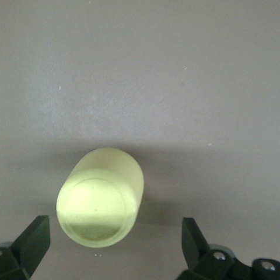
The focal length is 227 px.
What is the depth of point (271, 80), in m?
0.234
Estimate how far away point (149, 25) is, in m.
0.230
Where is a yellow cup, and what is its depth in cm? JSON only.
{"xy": [100, 198], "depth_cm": 15.4}
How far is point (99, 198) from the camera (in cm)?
15.4
